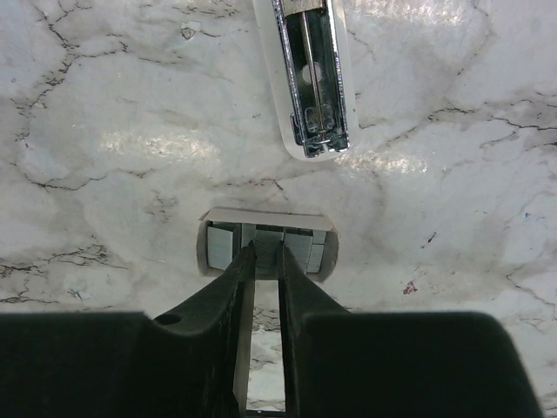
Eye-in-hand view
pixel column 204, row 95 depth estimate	132 millimetres
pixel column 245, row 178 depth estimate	148 millimetres
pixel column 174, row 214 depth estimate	155 millimetres
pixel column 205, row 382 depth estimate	58 millimetres
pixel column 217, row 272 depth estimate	161 millimetres
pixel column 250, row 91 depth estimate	132 millimetres
